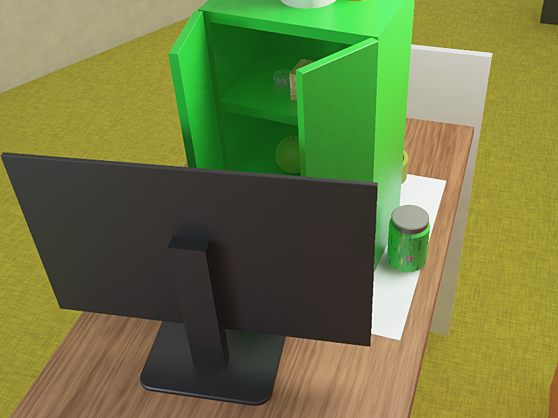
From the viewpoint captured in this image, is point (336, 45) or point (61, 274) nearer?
point (61, 274)

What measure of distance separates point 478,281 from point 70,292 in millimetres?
1701

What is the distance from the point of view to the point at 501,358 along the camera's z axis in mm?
2247

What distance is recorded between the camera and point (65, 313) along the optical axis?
249.2cm

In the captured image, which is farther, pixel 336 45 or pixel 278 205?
pixel 336 45

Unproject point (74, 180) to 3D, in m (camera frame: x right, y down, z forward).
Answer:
(-0.282, -0.040, 0.982)

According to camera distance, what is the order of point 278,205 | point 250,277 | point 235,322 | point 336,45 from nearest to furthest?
point 278,205 → point 250,277 → point 235,322 → point 336,45

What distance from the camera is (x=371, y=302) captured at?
1.03 m

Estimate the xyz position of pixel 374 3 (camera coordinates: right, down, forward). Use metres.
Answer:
(0.142, -0.305, 1.057)

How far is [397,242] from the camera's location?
1268 millimetres

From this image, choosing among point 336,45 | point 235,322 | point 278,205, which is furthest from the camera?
point 336,45

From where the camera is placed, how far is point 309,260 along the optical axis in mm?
994

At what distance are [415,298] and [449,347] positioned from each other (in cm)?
110.4

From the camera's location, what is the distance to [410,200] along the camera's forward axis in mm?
1464

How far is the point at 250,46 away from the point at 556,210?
6.267 ft

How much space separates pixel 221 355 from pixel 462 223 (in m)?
1.07

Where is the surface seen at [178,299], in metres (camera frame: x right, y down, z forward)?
(-0.157, 0.142, 1.110)

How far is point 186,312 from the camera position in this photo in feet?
3.56

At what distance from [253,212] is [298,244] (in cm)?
7.9

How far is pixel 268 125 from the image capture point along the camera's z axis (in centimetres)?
138.8

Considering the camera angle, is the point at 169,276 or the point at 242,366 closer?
the point at 169,276

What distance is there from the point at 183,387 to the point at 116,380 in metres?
0.12

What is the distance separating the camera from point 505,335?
7.590 ft
